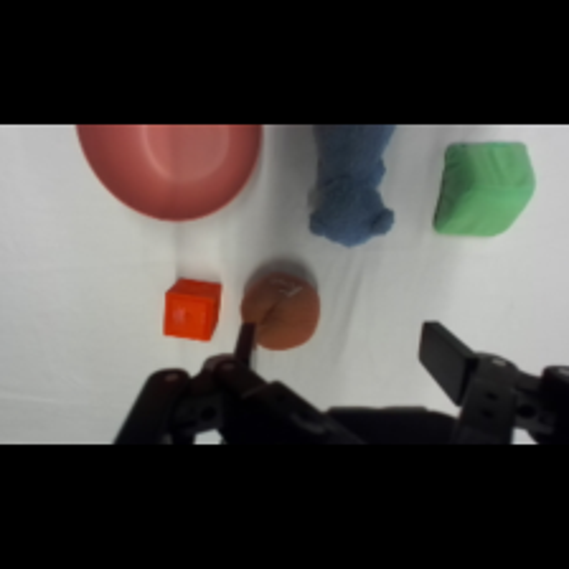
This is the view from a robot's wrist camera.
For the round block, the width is 8.6 cm.
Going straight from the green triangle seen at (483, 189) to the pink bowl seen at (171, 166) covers 32.9 cm.
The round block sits 33.3 cm from the camera.
